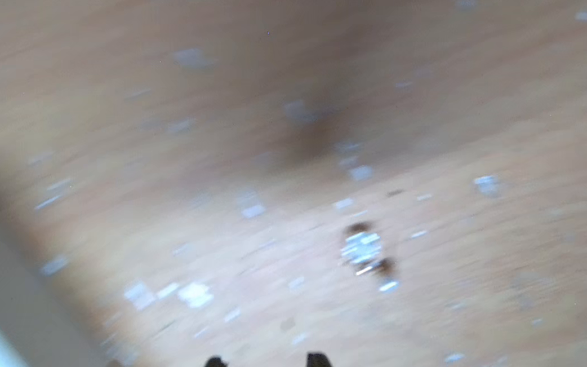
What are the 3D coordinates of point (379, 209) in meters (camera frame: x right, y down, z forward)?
(0.032, 0.009, 0.149)

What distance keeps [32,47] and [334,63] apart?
110mm

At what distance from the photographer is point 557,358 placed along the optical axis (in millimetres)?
169

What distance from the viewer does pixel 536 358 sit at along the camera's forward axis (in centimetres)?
16.9

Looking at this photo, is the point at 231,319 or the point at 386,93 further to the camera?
the point at 231,319

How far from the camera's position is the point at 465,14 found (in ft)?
0.43

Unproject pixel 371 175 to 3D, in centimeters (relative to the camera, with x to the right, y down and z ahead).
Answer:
(2.8, -0.3, 14.5)

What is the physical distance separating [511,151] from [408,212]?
0.04 metres

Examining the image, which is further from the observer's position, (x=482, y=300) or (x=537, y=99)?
(x=482, y=300)

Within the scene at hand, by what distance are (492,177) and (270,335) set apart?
0.10m

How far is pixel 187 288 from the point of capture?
0.512ft

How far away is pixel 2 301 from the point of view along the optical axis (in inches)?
5.19

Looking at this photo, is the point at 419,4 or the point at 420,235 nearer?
the point at 419,4

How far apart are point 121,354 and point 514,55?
7.47 inches

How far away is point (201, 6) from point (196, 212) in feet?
0.23

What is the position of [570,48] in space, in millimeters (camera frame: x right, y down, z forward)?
(91, -42, 135)

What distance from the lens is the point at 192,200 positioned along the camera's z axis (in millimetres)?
146

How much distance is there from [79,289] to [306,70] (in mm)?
127

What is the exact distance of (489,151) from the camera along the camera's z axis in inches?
5.66

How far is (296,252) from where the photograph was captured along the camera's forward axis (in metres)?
0.15

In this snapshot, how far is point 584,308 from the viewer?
0.534 feet
